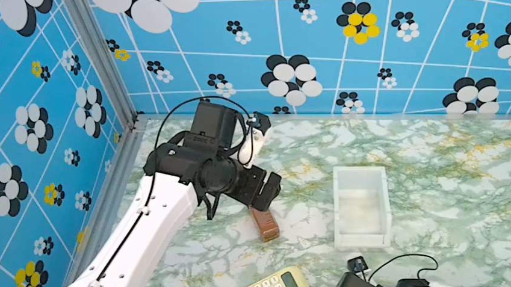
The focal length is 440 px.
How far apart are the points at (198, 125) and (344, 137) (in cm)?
61.4
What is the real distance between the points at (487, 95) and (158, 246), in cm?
99.6
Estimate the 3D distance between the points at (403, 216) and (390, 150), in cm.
20.1
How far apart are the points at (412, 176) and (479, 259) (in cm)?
25.0
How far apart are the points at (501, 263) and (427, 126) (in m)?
0.41
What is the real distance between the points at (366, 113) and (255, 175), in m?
0.62
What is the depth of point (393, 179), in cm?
109.5
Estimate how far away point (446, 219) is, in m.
1.02
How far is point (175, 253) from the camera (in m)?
0.97
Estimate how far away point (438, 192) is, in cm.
107.1
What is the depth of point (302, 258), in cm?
96.1
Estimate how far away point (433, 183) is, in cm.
108.6
